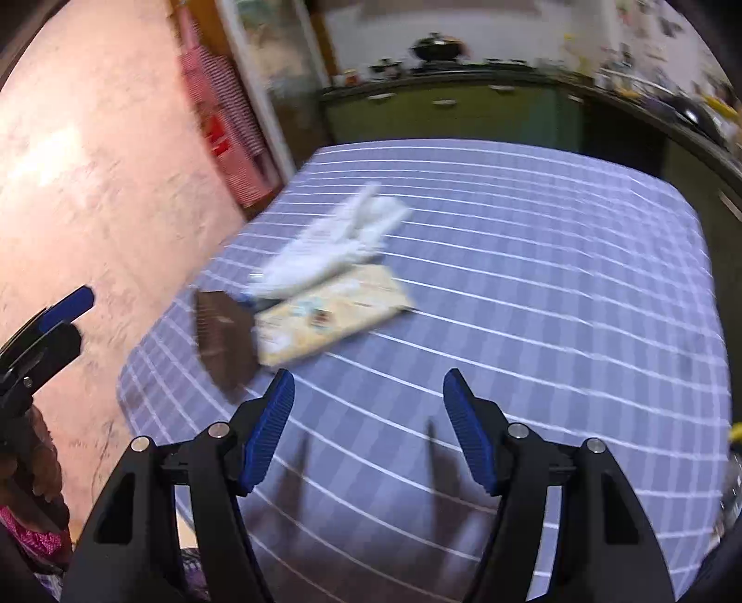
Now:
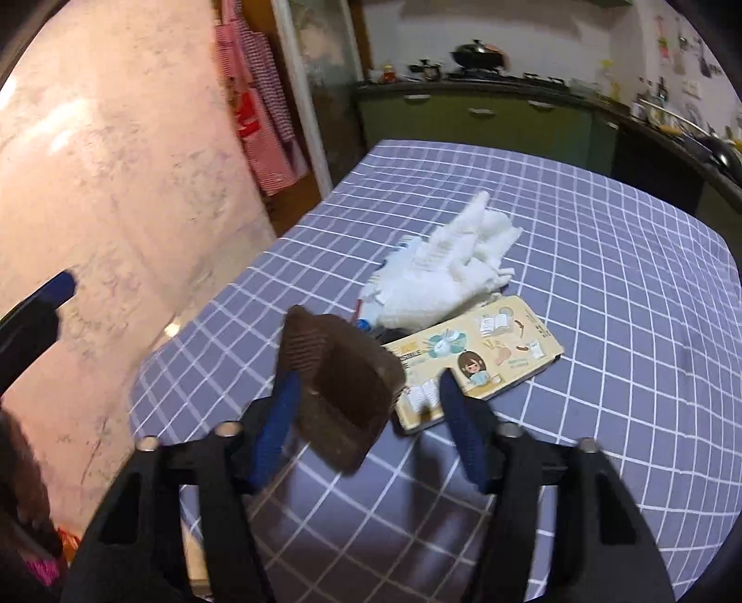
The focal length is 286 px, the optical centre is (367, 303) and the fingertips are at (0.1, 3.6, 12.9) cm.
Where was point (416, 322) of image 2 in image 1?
[285, 292]
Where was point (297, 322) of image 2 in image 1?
[198, 301]
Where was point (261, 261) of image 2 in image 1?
[210, 265]
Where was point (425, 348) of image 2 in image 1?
[292, 311]
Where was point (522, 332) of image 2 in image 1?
[369, 292]
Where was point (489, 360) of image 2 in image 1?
[340, 316]
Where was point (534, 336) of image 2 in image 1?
[380, 295]
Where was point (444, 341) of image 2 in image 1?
[307, 304]
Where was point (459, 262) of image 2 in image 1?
[331, 244]
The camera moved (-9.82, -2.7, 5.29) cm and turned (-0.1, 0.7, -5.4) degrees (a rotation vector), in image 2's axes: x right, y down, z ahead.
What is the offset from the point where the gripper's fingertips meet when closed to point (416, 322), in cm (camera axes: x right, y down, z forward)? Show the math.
Match in image 1: (285, 292)
Lens distortion: small
Without the rotation = (285, 292) rotated by (0.1, -0.7, 5.4) degrees = (283, 284)
Disparity in x = 283 - 416 = -133 px
Pixels from centre = 283 - 367 = -84 px
Depth = (focal length * move right - pixels from centre * move ahead) / disparity = (286 * (-9.82) - (-84) * 5.29) / (-133) = (-2808.52 - (-444.36)) / (-133) = -2364.16 / (-133) = 17.8 cm
Right of the camera = (x - centre x) * depth / focal length = (416 - 367) * 17.8 / 286 = 3.0 cm
Down from the camera = (y - centre y) * depth / focal length = (322 - 303) * 17.8 / 286 = 1.2 cm
Offset = (right, down, depth) - fingertips = (3.0, 1.2, 17.8) - (0.1, 3.6, 12.9) = (2.9, -2.4, 4.9) cm
If I closed now, would that point be between the fingertips? no
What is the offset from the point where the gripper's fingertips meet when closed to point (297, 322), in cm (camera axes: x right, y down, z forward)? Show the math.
Match in image 1: (198, 301)
Lens distortion: too large to triangulate
Estimated depth ~ 14.1 cm
Right of the camera = (x - centre x) * depth / focal length = (297 - 367) * 14.1 / 286 = -3.5 cm
Down from the camera = (y - centre y) * depth / focal length = (322 - 303) * 14.1 / 286 = 0.9 cm
Offset = (right, down, depth) - fingertips = (-3.5, 0.9, 14.1) - (0.1, 3.6, 12.9) = (-3.6, -2.7, 1.2) cm
If I closed now, would that point be between the fingertips? no
